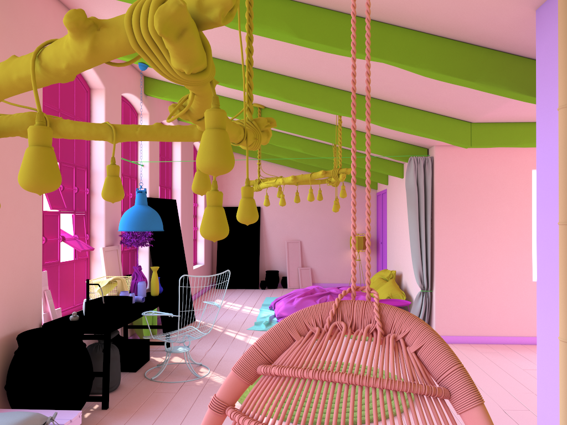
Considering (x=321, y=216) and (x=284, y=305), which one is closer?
(x=284, y=305)

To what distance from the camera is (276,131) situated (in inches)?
383

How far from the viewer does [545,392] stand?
9.26 ft

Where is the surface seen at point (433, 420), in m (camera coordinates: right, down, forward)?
(1.37, 1.84, 4.46)

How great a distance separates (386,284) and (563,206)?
734 cm

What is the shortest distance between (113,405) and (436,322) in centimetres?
465

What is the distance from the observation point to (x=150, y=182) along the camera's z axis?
8.18m

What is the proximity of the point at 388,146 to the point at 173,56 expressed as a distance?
22.6 ft

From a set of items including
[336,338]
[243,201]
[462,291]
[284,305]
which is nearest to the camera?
[336,338]

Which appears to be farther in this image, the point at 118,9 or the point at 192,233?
the point at 192,233

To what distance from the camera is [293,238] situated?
13407mm

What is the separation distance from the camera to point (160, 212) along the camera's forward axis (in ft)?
27.2

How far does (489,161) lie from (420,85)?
9.87ft

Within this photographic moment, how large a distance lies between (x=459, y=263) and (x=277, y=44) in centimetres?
436

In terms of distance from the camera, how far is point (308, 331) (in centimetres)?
126

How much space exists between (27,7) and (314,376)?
4844 mm

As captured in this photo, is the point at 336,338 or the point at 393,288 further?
the point at 393,288

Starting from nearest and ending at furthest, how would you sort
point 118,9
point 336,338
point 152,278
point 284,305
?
1. point 336,338
2. point 118,9
3. point 152,278
4. point 284,305

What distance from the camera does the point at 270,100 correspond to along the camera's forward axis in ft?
23.7

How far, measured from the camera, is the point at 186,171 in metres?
10.6

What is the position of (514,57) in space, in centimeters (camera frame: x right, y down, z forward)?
(169, -118, 359)

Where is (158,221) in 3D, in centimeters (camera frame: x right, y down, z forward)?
(-147, 4, 577)

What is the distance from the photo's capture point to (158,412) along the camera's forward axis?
4.64m
